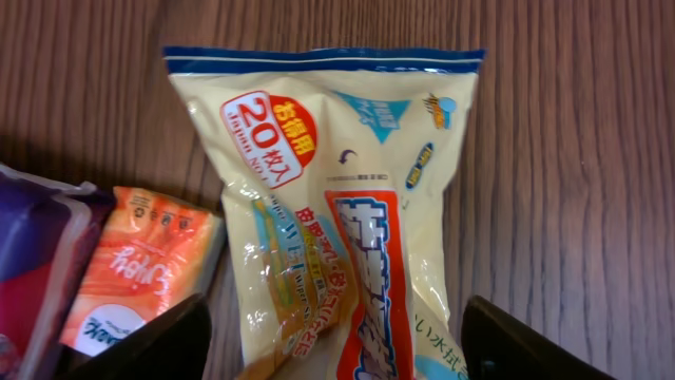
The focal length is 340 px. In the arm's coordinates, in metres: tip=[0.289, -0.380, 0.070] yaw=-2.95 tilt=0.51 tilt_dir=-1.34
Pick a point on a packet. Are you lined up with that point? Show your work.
Packet: pixel (162, 238)
Spot straight below the gripper: (338, 270)
Error right in the picture ≈ -0.079 m
Error up in the picture ≈ 0.017 m
Picture right, in the arm's axes = (cos(yaw), sin(yaw)) = (cos(-2.95), sin(-2.95)) = (-0.982, -0.190)
Picture up, in the arm's axes = (-sin(yaw), cos(yaw)) = (0.190, -0.982)
Move = error right × picture right + error up × picture up = -0.079 × (-0.982, -0.190) + 0.017 × (0.190, -0.982) = (0.081, -0.002) m
Goal = tip + move = (0.289, -0.380) + (0.081, -0.002) = (0.370, -0.382) m
Length of the move = √(0.081² + (-0.002)²) = 0.081 m
Lined up (within 0.02 m)? 0.081 ≥ 0.02, so no
